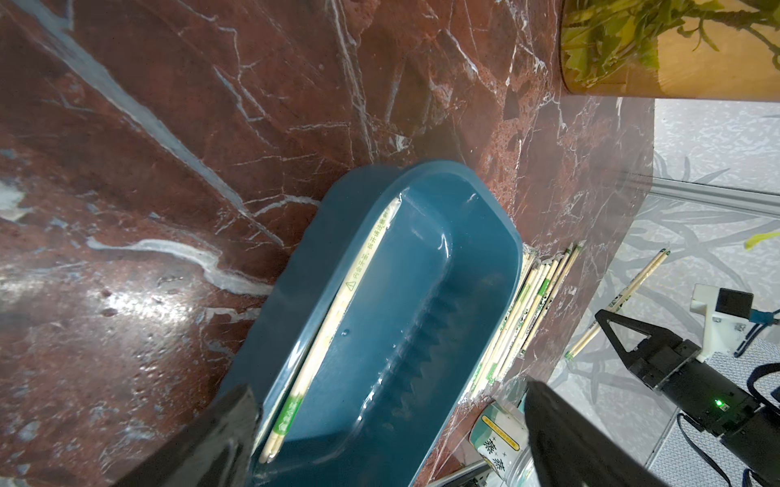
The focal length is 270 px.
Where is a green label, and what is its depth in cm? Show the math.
Pixel: (293, 401)
Endpoints: (278, 434), (296, 396)
Apparent size = √((296 - 278)² + (434 - 396)²) = 42 px
Physical size ≈ 2.7 cm
Distance from the camera = focal length × physical size / apparent size = 270 × 2.7 / 42 = 17.4 cm
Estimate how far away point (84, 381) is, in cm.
12.2
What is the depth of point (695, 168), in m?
0.620
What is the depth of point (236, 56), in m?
0.118
